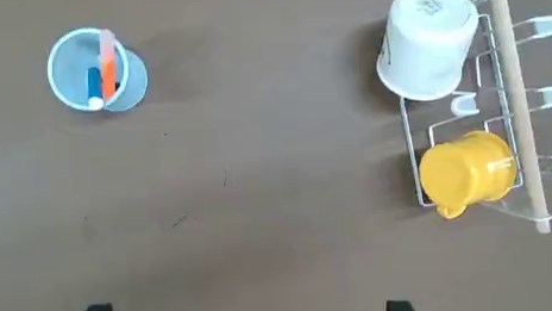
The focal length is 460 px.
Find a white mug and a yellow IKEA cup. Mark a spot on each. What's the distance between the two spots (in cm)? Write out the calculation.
White mug: at (433, 20), depth ≈ 44.3 cm
Yellow IKEA cup: at (466, 170), depth ≈ 44.3 cm
Gap in the image plane ≈ 14.8 cm
Depth gap = 44.3 - 44.3 = 0.0 cm
Total distance = √(gap in the image plane² + depth gap²) = √(14.8² + 0.0²) = 14.8 cm
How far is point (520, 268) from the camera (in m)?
0.607
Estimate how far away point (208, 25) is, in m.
0.598
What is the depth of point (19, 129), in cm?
60.2
